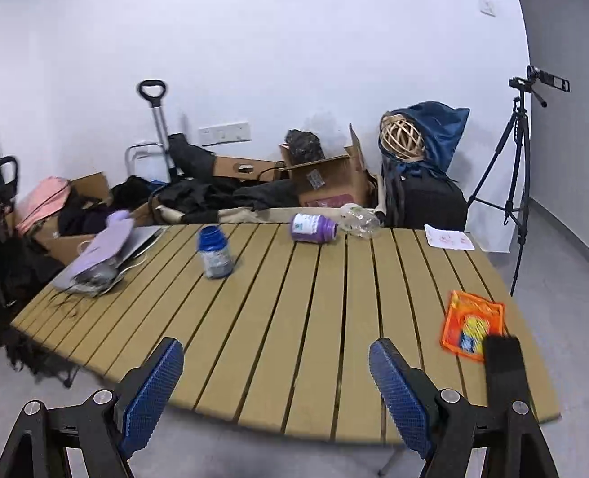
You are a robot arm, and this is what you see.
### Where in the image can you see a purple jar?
column 313, row 228

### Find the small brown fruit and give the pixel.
The camera can't see the small brown fruit from here.

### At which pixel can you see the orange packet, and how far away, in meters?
column 470, row 324, 0.376 m

